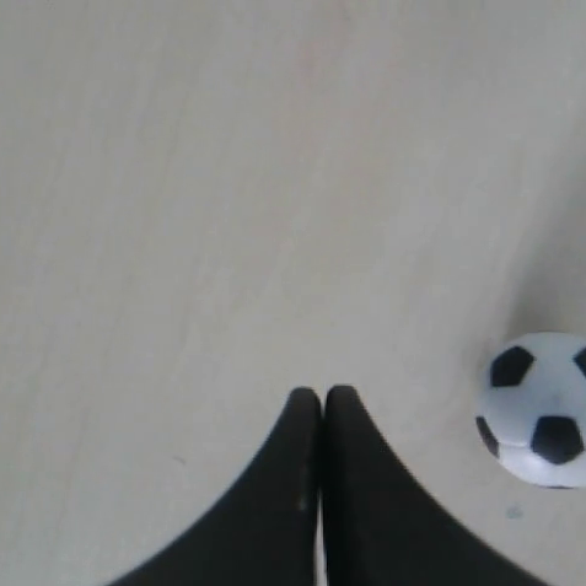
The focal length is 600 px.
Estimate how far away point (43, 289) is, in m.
0.153
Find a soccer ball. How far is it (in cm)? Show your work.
Position in the image: (558, 409)
Opposite edges: (541, 487), (576, 337)
Size in the image = √((576 − 541)² + (487 − 337)²) = 154 px
Real size ≈ 3.2 cm
Distance = focal length × real size ÷ size in the image = 600 × 3.2 ÷ 154 = 12.5 cm
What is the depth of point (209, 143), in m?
0.144
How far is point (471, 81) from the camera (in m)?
0.139
